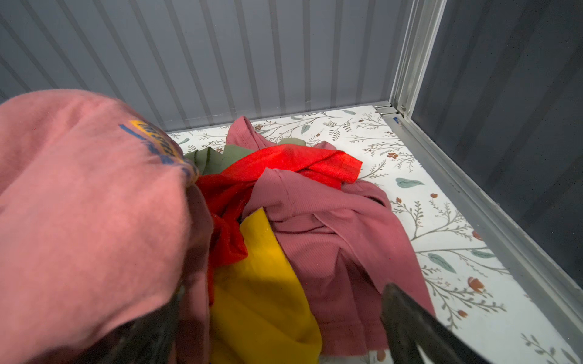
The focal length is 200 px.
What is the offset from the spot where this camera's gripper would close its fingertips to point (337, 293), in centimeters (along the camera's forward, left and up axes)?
(6.6, -4.5, -3.5)

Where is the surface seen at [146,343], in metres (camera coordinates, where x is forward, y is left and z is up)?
(0.069, 0.046, -0.053)

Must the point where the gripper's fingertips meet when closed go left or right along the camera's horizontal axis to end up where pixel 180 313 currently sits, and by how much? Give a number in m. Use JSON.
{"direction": "left", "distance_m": 0.045}

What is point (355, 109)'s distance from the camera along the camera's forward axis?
1.334ft

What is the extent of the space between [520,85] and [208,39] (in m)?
0.448

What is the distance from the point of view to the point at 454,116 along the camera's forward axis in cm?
32.8

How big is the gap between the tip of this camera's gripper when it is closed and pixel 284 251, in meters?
0.066

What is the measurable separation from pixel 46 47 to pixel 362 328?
618 mm

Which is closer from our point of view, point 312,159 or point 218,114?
point 312,159

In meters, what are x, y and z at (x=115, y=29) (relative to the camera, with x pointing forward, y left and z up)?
(0.354, 0.288, 0.242)

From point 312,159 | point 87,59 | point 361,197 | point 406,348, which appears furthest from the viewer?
point 87,59

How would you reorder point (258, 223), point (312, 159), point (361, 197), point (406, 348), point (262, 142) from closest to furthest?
point (406, 348)
point (258, 223)
point (361, 197)
point (312, 159)
point (262, 142)

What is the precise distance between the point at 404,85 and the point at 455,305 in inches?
15.26

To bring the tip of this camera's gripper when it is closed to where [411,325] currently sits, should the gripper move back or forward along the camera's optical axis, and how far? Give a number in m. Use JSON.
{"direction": "back", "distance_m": 0.018}

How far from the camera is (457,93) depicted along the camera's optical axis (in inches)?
12.46

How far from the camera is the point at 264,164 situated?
0.197 meters

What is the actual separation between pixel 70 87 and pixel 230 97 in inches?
12.43

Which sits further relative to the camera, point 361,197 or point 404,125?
point 404,125

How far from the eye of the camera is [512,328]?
0.507 feet

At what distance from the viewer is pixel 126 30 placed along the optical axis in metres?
0.355

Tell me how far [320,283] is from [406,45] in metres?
0.429

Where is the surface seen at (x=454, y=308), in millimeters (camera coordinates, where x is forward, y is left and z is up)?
(167, -142, -100)

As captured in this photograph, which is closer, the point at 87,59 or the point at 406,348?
the point at 406,348

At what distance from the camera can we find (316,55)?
394 millimetres

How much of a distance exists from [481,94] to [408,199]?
182mm

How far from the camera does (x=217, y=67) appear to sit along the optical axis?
401 mm

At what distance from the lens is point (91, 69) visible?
39.2 centimetres
